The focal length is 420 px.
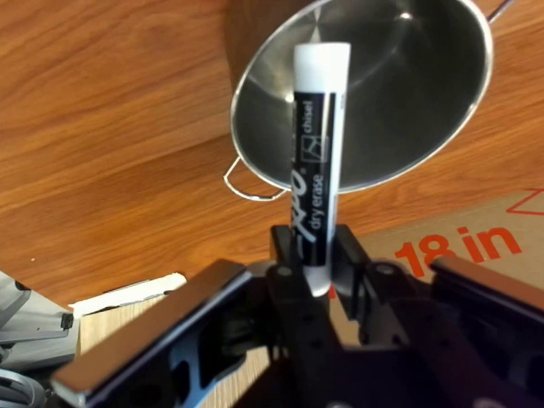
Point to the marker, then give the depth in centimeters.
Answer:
(315, 149), 14.3 centimeters

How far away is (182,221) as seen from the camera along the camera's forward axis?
0.300 m

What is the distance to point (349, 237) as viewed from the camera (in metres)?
0.159

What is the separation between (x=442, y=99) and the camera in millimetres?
172

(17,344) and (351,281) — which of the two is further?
(17,344)

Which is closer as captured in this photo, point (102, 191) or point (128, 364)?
point (128, 364)

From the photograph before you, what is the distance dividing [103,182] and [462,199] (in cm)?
26.0

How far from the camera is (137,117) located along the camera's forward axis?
0.223 m

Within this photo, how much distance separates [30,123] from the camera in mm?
216

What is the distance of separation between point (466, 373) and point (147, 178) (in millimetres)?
219

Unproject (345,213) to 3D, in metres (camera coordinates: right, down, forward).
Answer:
(0.056, 0.008, 0.320)

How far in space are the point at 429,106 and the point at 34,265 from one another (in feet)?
0.995

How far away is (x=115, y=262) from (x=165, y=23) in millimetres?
209

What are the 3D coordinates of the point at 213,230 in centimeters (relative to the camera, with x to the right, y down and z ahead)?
(-4.5, 2.0, 31.3)

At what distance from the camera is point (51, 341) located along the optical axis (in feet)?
7.352

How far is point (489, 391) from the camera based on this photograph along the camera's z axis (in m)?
0.077

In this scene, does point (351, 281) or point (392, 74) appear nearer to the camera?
point (351, 281)

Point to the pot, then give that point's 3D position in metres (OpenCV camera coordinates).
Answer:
[407, 122], at (0.059, -0.036, 0.187)

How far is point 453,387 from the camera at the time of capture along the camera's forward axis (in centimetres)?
7.7
